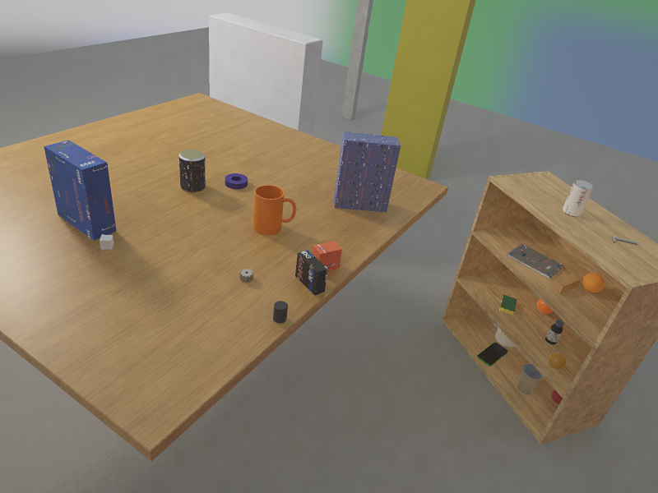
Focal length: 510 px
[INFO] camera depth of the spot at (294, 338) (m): 2.3
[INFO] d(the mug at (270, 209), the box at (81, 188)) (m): 0.5
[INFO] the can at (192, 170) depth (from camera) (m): 1.5
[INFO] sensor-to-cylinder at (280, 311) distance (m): 1.1
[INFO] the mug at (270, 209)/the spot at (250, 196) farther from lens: spot at (250, 196)
